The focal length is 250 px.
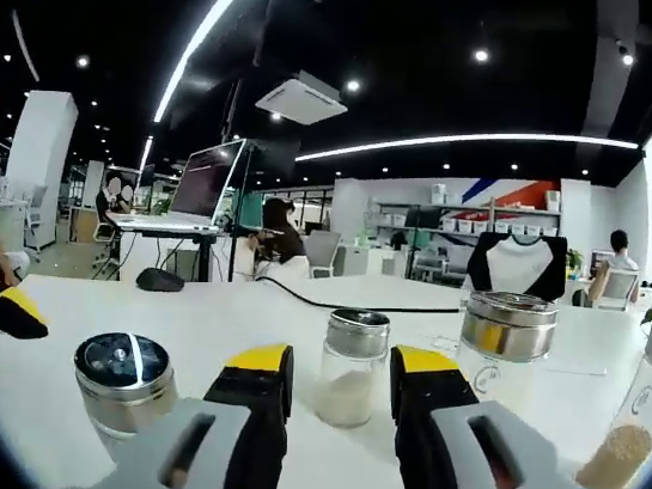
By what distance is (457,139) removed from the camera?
3061 millimetres

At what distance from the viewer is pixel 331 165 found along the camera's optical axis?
5.63 m

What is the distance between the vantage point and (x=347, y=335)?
155mm

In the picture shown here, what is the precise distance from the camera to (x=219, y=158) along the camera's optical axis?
0.63 m

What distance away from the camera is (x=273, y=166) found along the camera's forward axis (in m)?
1.80

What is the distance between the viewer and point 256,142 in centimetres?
179.3

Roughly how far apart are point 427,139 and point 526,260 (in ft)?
10.44

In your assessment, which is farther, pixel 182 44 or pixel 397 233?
pixel 397 233

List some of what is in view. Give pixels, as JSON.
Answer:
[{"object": "black cable", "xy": [425, 310]}, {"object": "dark-lidded bottle", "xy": [126, 380]}]

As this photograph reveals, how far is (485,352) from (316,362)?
20.5 cm

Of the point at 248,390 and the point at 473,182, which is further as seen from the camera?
the point at 473,182

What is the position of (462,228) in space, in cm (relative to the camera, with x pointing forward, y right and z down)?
(439.6, 264.1, -28.4)

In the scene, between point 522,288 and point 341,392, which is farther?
point 522,288

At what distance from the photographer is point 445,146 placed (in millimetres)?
4157

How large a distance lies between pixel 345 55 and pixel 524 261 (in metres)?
2.82

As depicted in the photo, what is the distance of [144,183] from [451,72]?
4.75 meters

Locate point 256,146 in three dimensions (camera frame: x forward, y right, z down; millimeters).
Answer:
(1795, -544, -749)

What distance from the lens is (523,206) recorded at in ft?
11.60
